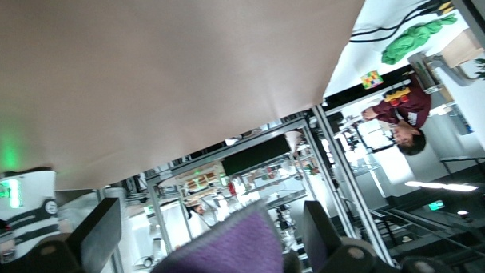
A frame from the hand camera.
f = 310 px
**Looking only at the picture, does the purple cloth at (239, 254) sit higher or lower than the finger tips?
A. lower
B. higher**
A.

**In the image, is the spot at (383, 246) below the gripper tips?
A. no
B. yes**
B.

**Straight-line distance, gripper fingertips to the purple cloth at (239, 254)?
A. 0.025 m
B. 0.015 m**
A.

